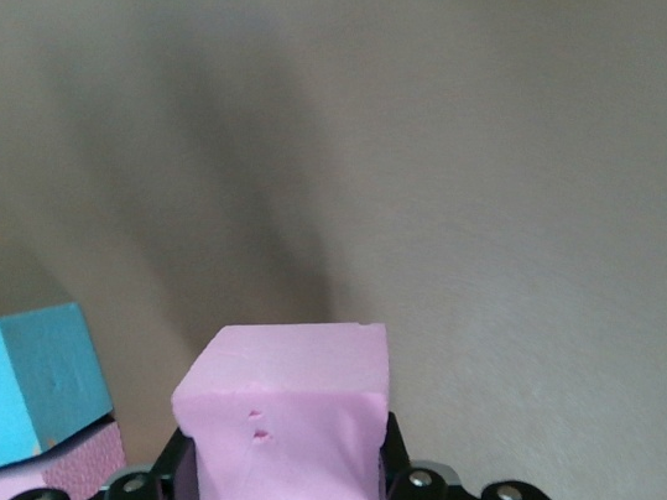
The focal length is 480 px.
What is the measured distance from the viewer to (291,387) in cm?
13.0

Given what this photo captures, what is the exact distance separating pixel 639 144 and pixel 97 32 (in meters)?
0.282

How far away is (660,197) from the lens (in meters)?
0.233

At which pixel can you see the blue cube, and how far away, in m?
(11, 386), 0.197 m

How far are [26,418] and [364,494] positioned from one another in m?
0.153

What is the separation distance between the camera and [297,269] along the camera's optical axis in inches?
9.72

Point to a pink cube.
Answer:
[290,436]

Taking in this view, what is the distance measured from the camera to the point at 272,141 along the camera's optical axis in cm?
24.7

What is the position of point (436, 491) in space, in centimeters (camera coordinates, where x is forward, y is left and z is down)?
(10.9, -2.4, 5.6)

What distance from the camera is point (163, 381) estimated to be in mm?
253

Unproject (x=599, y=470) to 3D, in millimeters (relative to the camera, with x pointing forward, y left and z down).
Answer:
(237, -132, 110)

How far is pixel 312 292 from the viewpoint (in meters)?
0.246

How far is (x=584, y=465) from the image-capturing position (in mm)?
238

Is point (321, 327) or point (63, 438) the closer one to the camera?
point (321, 327)

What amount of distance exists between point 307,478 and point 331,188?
0.482 ft

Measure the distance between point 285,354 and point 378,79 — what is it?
0.507 feet

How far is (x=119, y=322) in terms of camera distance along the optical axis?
0.834ft

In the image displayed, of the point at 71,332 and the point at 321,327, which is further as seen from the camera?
the point at 71,332

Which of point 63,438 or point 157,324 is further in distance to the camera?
point 157,324
